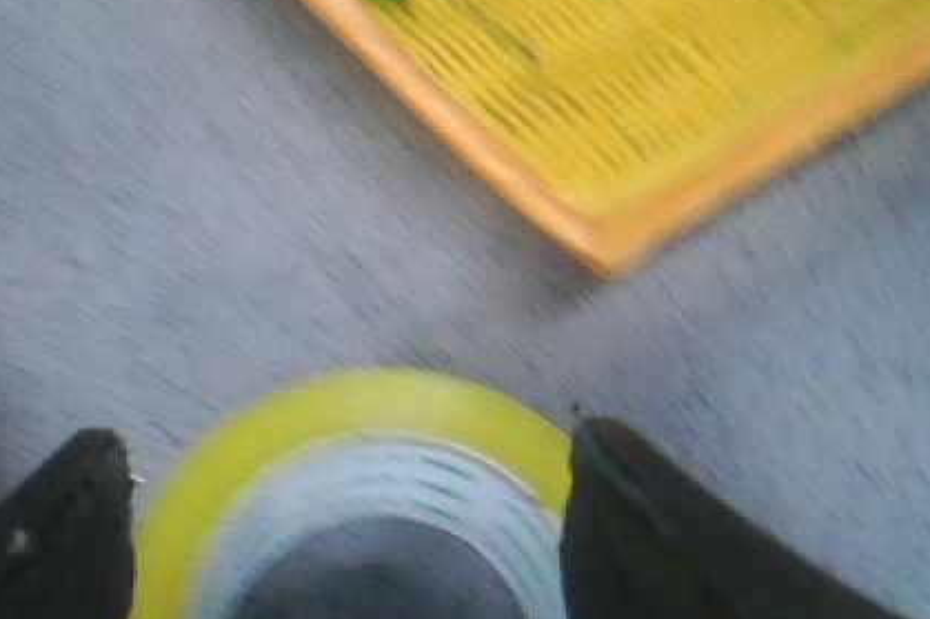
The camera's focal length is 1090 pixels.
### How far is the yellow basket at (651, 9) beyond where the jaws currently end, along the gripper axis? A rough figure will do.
11 inches or so.

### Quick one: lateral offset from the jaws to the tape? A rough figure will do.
I'd say 1 inch left.

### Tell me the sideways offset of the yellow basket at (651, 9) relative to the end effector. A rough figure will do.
It's 4 inches right.

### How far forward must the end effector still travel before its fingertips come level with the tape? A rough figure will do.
Roughly 4 inches ahead of the tips.

